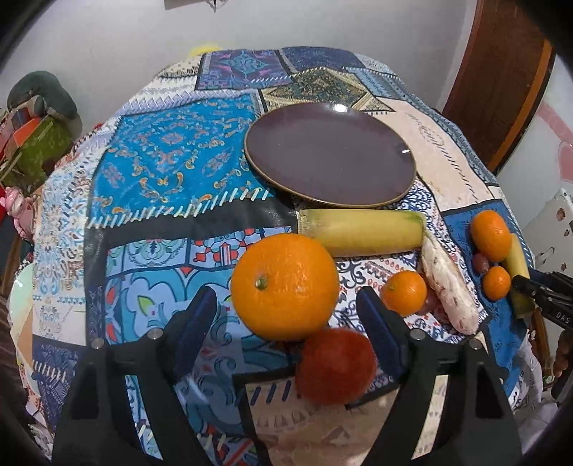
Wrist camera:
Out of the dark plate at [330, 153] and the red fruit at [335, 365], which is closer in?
Should be the red fruit.
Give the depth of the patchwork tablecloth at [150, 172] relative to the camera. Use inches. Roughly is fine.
Around 8in.
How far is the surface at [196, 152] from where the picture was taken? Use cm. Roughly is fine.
About 22cm from the camera.
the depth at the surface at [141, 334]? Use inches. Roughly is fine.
Roughly 5in.
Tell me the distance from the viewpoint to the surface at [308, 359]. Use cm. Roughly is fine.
Approximately 10cm.
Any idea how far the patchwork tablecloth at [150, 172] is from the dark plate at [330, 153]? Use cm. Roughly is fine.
About 20cm, straight-line.
